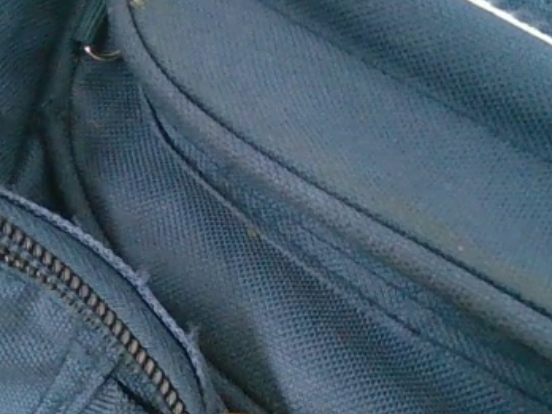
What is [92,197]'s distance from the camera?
4.65 inches

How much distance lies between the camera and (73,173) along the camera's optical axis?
0.12 m

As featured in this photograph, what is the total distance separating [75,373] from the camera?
94 mm

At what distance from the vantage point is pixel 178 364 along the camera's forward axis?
8.3 centimetres

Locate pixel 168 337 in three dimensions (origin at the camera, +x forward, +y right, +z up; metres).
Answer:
(0.086, -0.015, -0.018)

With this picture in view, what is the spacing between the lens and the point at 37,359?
9.5cm

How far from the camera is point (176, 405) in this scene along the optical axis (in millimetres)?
78

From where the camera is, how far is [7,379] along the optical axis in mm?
96

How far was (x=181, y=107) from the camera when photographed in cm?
10.8

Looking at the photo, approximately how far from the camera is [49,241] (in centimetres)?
8.5
